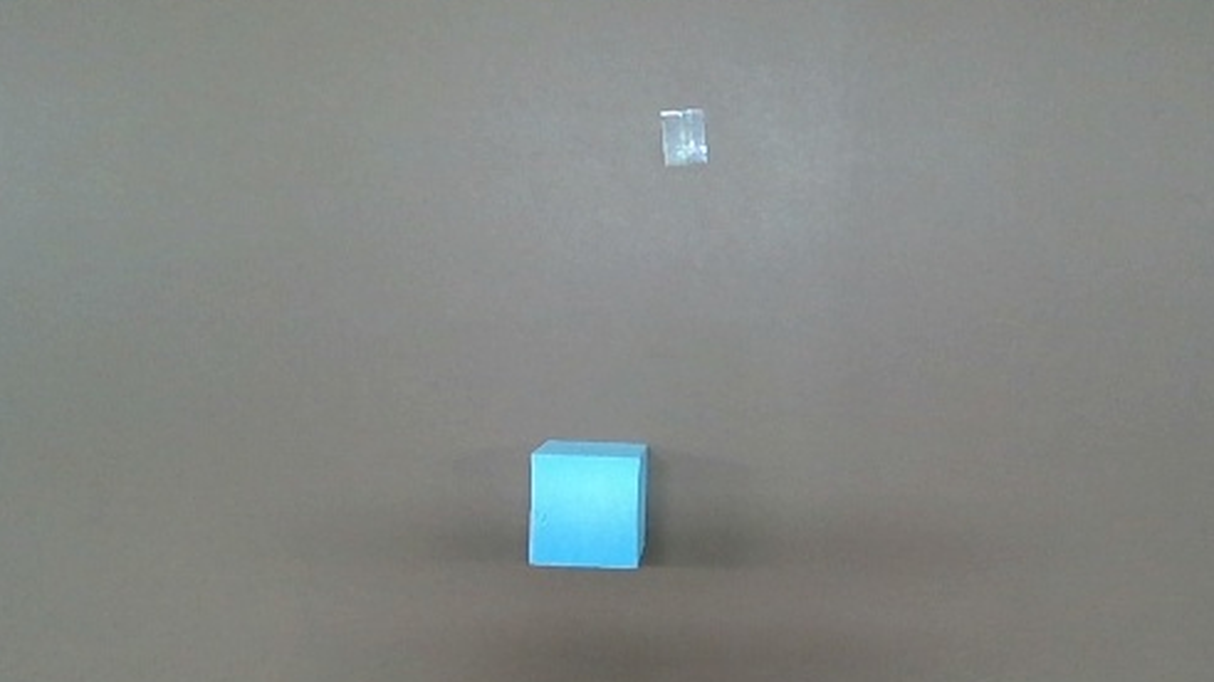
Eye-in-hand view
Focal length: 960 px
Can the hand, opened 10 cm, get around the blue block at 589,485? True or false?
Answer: true
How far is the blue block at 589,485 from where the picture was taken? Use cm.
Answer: about 51.4 cm
